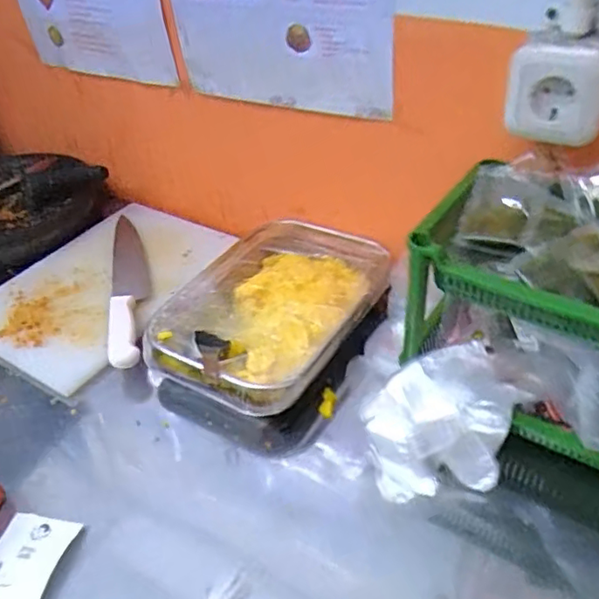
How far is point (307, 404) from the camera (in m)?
0.684
